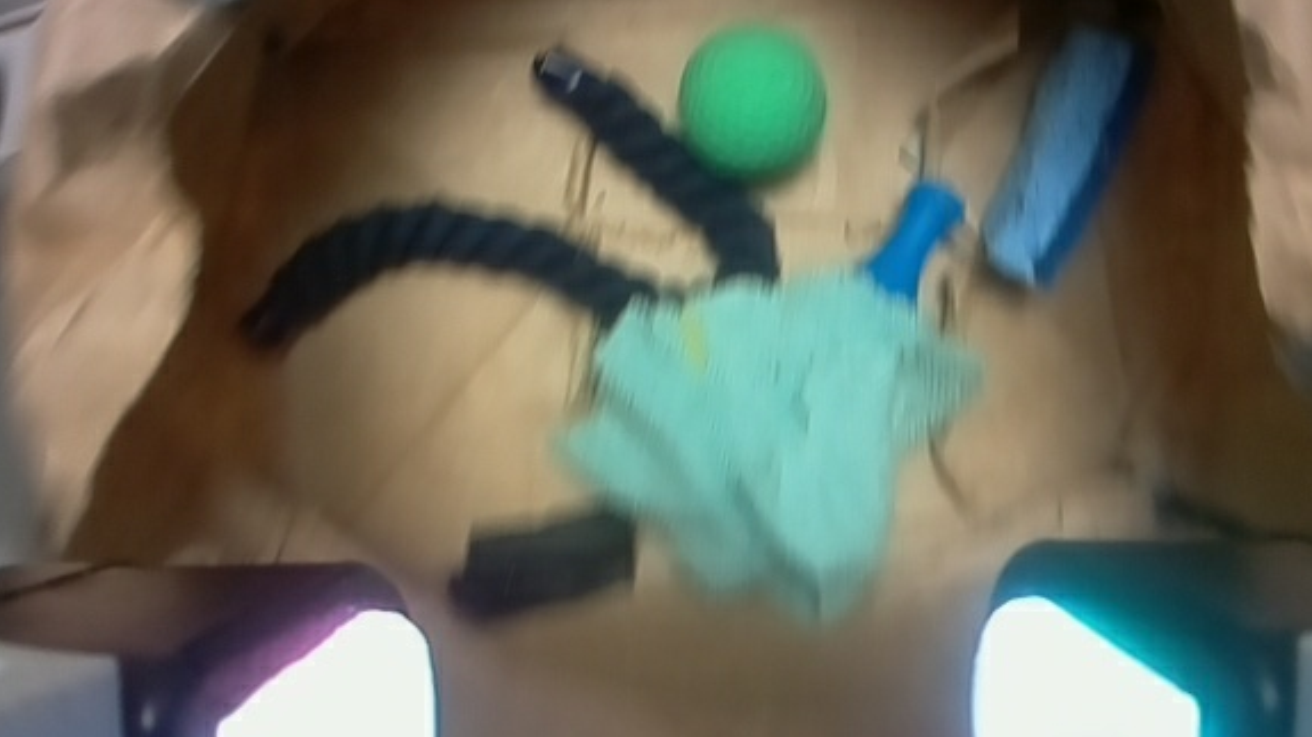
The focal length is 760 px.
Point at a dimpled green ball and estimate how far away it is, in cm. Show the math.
Location: (754, 99)
Edges: (752, 26), (752, 183)
Span in pixels = 183 - 26 = 157 px
Physical span ≈ 4.5 cm
Depth = focal length · physical span / span in pixels = 760 · 4.5 / 157 = 21.8 cm
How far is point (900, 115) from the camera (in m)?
0.235
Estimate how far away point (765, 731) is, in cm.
21.9
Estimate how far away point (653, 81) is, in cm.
23.5
